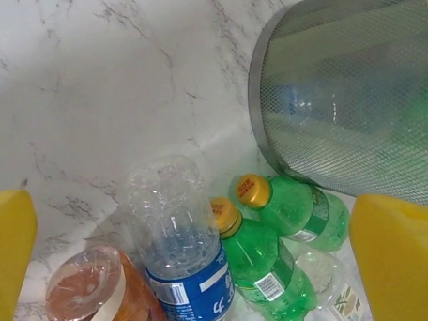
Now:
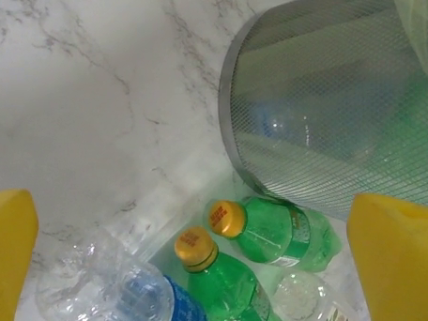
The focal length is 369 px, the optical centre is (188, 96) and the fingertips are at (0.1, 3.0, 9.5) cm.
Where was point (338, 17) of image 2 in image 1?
[367, 5]
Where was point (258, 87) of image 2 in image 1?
[287, 70]
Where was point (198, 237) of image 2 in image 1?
[224, 207]
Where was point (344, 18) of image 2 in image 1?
[374, 6]
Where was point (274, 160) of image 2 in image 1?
[300, 137]
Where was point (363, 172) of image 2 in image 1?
[387, 143]
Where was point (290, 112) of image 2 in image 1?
[319, 91]
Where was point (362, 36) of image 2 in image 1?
[391, 20]
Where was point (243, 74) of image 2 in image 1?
[274, 58]
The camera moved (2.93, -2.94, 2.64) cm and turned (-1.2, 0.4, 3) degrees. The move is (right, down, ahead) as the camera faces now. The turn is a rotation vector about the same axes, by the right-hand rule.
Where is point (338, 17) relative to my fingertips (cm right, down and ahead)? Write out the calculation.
In image 1: (367, 5)
Lens distortion: small
With the camera's turn undone = (367, 5) rotated by (1.2, -0.4, -3) degrees = (360, -12)
Parallax in y = -12 - 17 = -29 px
Pixels from centre = -12 - 96 = -108 px
Depth = (focal length · move down - pixels from centre · move ahead) / parallax = (369 · (-2.94) - (-108) · 2.64) / (-29) = (-1084.86 - (-285.12)) / (-29) = -799.74 / (-29) = 27.6 cm
Right of the camera = (x - centre x) · depth / focal length = (338 - 188) · 27.6 / 369 = 11.2 cm
Down from the camera = (y - centre y) · depth / focal length = (17 - 96) · 27.6 / 369 = -5.9 cm
From the fingertips = (right, down, depth) - fingertips = (11.2, -5.9, 27.6) - (0.1, 3.0, 9.5) = (11.1, -8.9, 18.1) cm
If I closed now, would that point be between the fingertips? no
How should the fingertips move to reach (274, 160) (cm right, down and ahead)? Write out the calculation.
In image 1: (300, 137)
Lens distortion: small
With the camera's turn undone = (300, 137) rotated by (1.2, -0.4, -3) degrees = (299, 123)
Parallax in y = 123 - 160 = -37 px
Pixels from centre = 123 - 96 = 27 px
Depth = (focal length · move down - pixels from centre · move ahead) / parallax = (369 · (-2.94) - 27 · 2.64) / (-37) = (-1084.86 - 71.28) / (-37) = -1156.14 / (-37) = 31.2 cm
Right of the camera = (x - centre x) · depth / focal length = (274 - 188) · 31.2 / 369 = 7.3 cm
Down from the camera = (y - centre y) · depth / focal length = (160 - 96) · 31.2 / 369 = 5.4 cm
From the fingertips = (right, down, depth) - fingertips = (7.3, 5.4, 31.2) - (0.1, 3.0, 9.5) = (7.2, 2.4, 21.7) cm
If I closed now, would that point be between the fingertips? no
